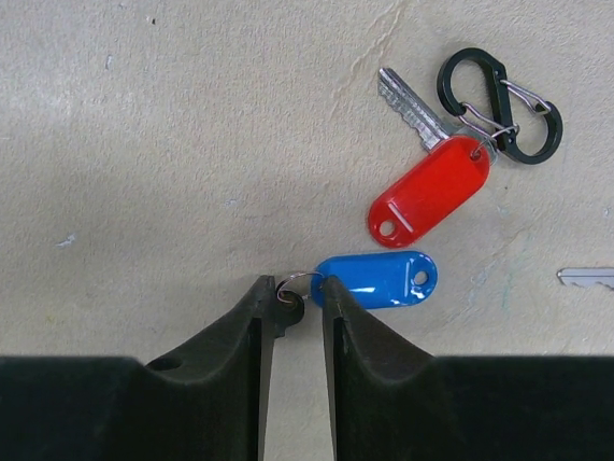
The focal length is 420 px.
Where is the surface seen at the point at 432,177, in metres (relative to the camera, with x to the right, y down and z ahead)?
(0.044, -0.018, 0.147)

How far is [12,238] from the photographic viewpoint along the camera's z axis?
135 millimetres

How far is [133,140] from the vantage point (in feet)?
0.436

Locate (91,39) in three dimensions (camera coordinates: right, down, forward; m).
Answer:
(-0.063, -0.056, 0.123)

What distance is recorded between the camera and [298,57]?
134mm

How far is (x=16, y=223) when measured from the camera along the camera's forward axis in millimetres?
134

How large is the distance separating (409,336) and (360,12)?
11.9cm

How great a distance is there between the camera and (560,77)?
14.9cm

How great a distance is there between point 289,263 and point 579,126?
11.7 centimetres

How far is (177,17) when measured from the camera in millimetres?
125

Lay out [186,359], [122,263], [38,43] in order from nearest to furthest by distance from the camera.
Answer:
[186,359] → [38,43] → [122,263]

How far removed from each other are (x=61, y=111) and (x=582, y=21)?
17.3 cm

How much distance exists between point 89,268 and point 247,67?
0.085m

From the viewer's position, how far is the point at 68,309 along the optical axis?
14.4cm

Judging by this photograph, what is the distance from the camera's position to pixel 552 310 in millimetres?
178

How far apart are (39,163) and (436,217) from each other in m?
0.133

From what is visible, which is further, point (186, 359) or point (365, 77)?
point (365, 77)

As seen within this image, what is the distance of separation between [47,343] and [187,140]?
0.088 meters

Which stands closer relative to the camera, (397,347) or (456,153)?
(397,347)

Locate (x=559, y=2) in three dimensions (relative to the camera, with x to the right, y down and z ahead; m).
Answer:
(0.084, -0.076, 0.142)

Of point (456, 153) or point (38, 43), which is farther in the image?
point (456, 153)

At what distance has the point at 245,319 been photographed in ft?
0.330

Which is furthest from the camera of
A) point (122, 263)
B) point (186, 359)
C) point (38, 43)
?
point (122, 263)
